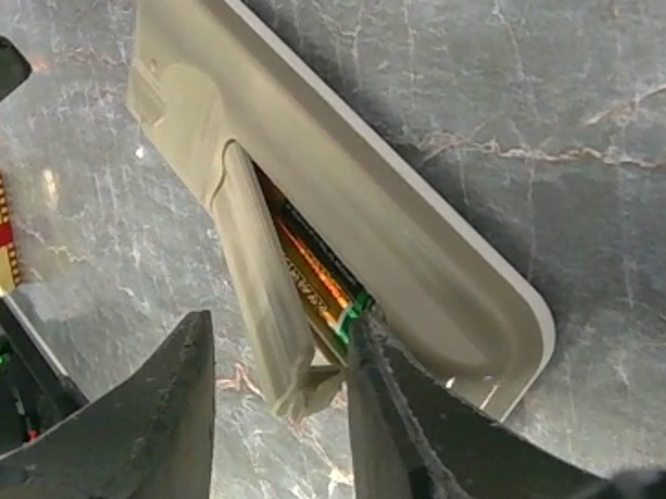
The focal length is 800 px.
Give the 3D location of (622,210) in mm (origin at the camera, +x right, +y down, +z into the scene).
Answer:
(46, -6, 127)

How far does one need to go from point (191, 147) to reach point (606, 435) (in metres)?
0.110

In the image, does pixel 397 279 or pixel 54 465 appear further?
pixel 397 279

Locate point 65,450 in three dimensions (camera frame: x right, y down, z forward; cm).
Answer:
(-2.9, 2.1, 8.3)

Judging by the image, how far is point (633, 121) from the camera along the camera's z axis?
12.2cm

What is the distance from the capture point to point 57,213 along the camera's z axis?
347 millimetres

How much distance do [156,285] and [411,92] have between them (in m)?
0.152

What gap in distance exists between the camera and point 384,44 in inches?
6.23

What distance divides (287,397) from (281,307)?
0.72 inches

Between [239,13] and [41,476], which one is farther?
[239,13]

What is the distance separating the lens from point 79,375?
0.387 m

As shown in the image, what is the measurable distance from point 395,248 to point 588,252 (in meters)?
0.034

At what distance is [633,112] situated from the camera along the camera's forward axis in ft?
0.398

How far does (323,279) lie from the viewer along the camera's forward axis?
0.538 ft

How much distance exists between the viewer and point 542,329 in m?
0.139

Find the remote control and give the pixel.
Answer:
(437, 265)

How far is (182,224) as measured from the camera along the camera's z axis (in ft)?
0.823
